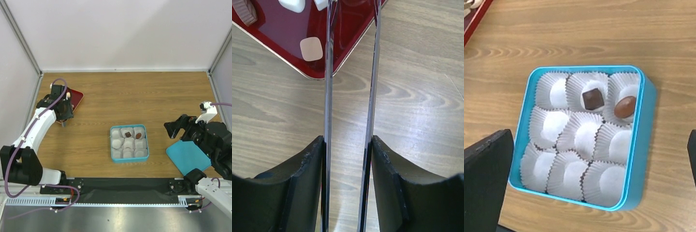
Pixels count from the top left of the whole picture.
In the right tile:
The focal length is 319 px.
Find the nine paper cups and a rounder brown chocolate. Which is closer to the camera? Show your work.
Nine paper cups: pixel (553, 89), depth ≈ 51.2 cm
Rounder brown chocolate: pixel (625, 106), depth ≈ 43.9 cm
Depths: 43.9 < 51.2
Closer: rounder brown chocolate
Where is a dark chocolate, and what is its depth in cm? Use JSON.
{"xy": [593, 98], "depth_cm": 47.1}
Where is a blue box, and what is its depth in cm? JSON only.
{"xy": [641, 139], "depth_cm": 41.1}
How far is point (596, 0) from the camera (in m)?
0.533
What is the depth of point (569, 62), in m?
0.529
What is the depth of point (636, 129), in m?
0.391
